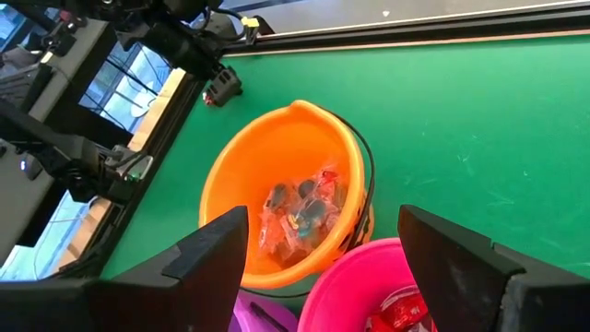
Which horizontal way, in image terms, does the pink bucket at x=350, y=286 need to be moved to align with the gripper?
A) left
B) right
A)
Vertical direction only, in the image: which way is the orange bucket at x=241, y=175 from the pink bucket at x=350, y=286, up or down?
A) up
B) down
A)
Tell me: which way should the gripper move sideways to line up with the orange bucket at x=241, y=175, left or right?
A) right
B) left
B)
